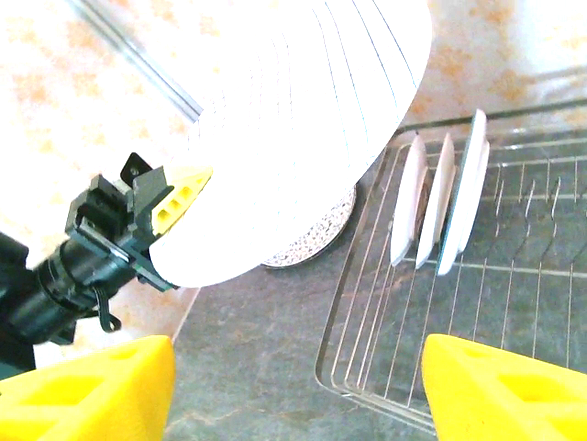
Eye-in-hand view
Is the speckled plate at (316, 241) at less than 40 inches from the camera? Yes
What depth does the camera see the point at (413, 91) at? ~6.5 inches
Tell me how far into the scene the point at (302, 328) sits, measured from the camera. ~23.6 inches
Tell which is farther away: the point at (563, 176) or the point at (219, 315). The point at (219, 315)
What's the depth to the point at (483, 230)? ~20.3 inches
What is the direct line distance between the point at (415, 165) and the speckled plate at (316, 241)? ~10.6 inches
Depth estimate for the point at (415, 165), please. ~16.7 inches
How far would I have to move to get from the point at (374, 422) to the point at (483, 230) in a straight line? ~11.9 inches
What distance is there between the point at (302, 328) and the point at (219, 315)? ~8.2 inches
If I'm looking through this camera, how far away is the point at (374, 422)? ~18.1 inches
